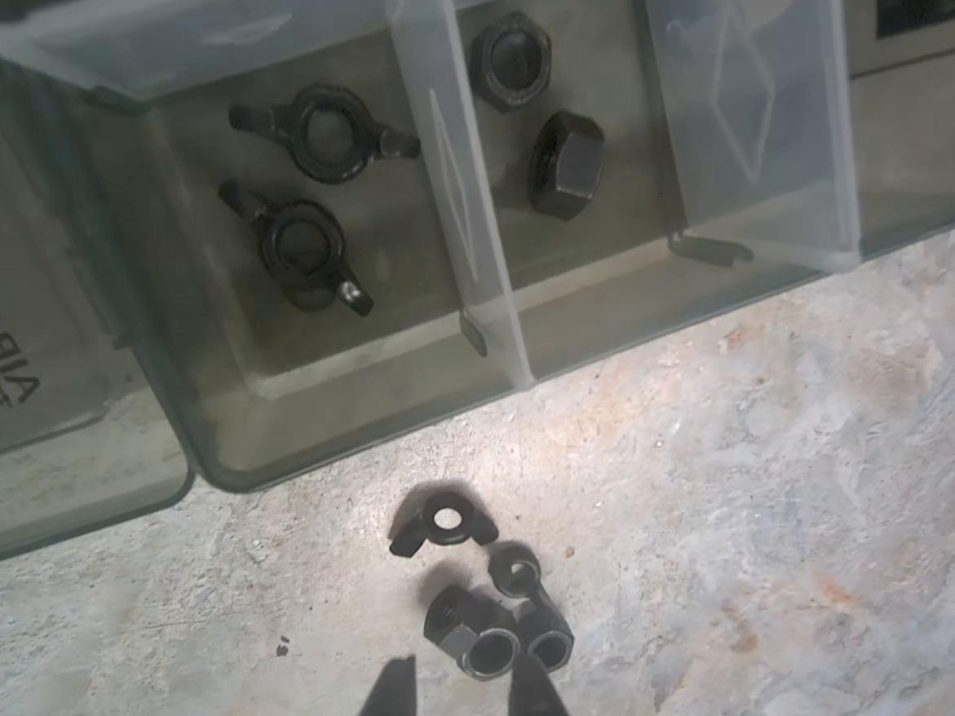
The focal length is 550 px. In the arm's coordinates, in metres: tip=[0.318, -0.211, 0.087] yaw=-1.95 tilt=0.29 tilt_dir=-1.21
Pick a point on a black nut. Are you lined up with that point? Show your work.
Black nut: at (568, 150)
Going straight down, the gripper lands at: (402, 474)
Offset right in the picture: about 0.039 m
Offset up in the picture: about 0.086 m
Picture right, in the arm's axes = (cos(yaw), sin(yaw)) = (cos(-1.95), sin(-1.95)) = (-0.370, -0.929)
Picture up, in the arm's axes = (-sin(yaw), cos(yaw)) = (0.929, -0.370)
Move = offset right * picture right + offset up * picture up = 0.039 * (-0.370, -0.929) + 0.086 * (0.929, -0.370) = (0.065, -0.068) m
Goal = tip + move = (0.318, -0.211) + (0.065, -0.068) = (0.383, -0.279) m
Distance to move = sqrt(0.065^2 + (-0.068)^2) = 0.094 m
Lined up (within 0.02 m)? 0.094 >= 0.02, so no
